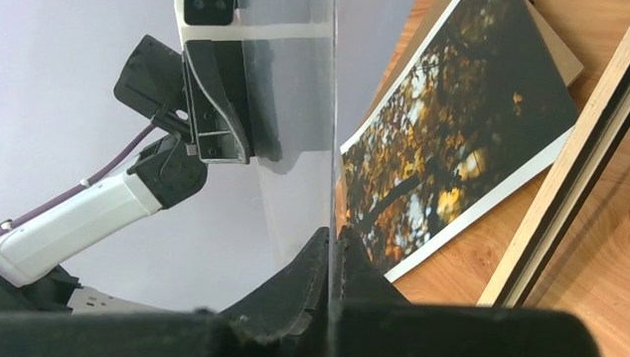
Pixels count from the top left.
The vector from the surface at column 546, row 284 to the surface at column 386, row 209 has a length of 271 mm.
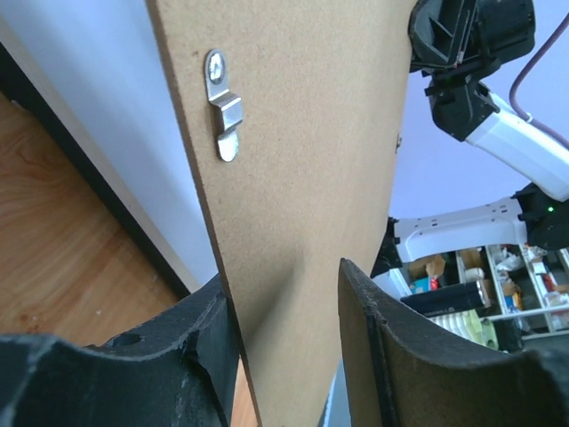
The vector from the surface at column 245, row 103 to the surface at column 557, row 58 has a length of 849 mm.
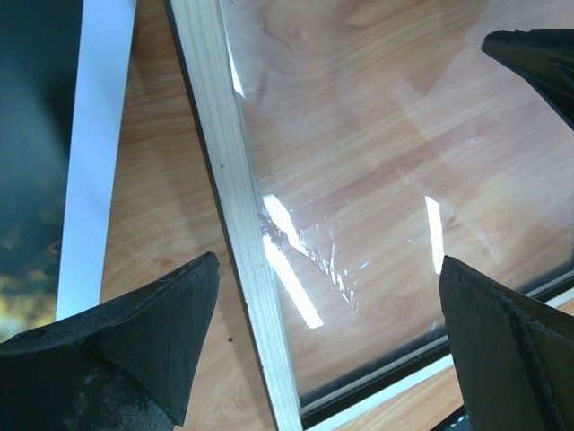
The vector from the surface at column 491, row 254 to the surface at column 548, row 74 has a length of 172 mm.
